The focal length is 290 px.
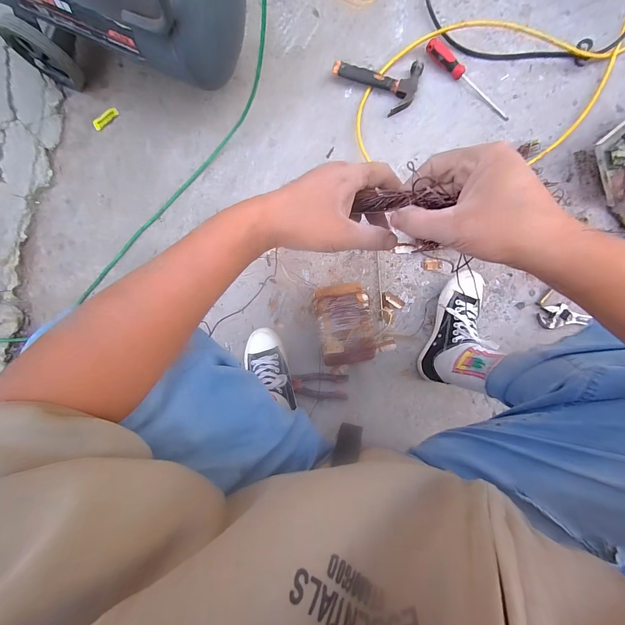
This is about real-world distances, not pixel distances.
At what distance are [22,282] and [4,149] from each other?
299 mm

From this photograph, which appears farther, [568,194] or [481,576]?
[568,194]

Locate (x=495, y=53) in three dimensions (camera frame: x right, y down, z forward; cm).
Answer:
(43.6, -61.6, 68.0)

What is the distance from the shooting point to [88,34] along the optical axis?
53.0cm

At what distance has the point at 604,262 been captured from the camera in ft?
0.579

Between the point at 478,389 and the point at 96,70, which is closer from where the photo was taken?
the point at 478,389

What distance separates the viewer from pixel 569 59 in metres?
0.647

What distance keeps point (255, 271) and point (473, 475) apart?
0.561 m

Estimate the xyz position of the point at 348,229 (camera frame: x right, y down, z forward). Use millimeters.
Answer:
(29, -67, 231)

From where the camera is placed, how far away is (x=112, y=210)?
691 millimetres

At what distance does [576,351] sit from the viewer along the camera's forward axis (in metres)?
0.371

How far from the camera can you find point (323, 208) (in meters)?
0.222

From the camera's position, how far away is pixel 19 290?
671 millimetres

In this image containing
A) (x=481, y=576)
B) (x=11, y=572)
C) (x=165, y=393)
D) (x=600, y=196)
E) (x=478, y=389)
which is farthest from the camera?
(x=600, y=196)

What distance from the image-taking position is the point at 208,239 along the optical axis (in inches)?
8.10

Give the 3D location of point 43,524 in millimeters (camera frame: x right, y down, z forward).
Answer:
(-116, 91, 123)

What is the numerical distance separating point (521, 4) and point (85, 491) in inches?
43.78

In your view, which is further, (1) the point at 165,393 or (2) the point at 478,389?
(2) the point at 478,389

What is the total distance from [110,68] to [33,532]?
94.7 centimetres

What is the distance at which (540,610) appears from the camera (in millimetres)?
137

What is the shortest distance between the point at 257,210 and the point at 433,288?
55.9cm

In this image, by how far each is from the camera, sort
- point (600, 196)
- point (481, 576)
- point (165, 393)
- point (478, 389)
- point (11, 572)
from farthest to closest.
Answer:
point (600, 196)
point (478, 389)
point (165, 393)
point (481, 576)
point (11, 572)

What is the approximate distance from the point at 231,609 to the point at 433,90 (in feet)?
2.906
